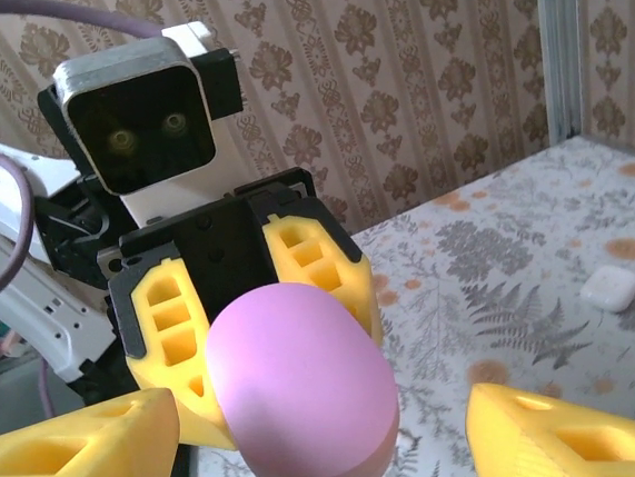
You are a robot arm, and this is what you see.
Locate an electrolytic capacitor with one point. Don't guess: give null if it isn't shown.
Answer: null
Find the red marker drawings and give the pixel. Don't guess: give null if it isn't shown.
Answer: null
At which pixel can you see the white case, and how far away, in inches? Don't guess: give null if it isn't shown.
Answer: 611,289, 17 inches
